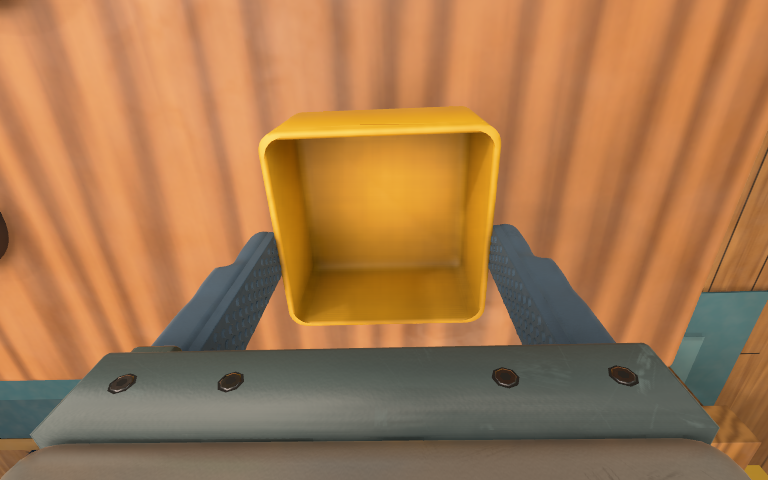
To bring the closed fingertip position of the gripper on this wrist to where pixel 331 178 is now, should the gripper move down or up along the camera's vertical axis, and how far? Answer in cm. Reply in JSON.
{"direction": "up", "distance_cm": 3.5}

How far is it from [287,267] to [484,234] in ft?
0.279

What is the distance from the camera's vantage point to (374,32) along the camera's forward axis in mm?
228

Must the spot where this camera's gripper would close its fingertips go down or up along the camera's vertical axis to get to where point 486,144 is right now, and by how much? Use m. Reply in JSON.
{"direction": "up", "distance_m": 0.041}

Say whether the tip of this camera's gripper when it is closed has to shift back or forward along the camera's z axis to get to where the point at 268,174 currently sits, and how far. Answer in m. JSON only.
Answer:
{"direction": "back", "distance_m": 0.020}

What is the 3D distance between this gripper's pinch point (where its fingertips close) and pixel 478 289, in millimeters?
47

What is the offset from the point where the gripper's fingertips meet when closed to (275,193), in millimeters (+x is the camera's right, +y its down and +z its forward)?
(-43, -22, -13)

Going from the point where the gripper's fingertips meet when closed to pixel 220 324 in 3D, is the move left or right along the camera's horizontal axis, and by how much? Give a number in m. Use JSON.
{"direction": "left", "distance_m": 0.047}

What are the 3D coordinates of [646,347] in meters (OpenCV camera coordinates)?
(0.051, 0.021, 0.073)

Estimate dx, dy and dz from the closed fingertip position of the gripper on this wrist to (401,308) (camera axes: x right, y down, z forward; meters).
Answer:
(0.009, 0.029, 0.019)

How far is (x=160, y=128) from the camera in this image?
0.843ft

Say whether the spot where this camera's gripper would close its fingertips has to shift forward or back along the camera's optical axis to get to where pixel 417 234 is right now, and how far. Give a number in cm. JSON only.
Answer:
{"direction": "forward", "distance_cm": 4.3}

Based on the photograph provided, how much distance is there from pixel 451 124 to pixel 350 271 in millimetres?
107

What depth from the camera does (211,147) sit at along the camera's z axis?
262 millimetres

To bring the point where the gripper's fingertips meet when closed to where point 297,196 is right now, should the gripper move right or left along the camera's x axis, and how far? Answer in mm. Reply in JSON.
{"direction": "left", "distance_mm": 42}

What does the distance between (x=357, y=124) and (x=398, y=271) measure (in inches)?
3.72

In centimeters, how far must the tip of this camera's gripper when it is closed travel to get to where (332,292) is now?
4.9

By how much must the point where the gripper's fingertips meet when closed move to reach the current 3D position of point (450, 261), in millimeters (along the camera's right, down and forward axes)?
(38, 9, 50)

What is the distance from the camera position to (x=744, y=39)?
227mm

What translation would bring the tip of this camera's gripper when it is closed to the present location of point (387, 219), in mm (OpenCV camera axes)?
(2, -15, 39)
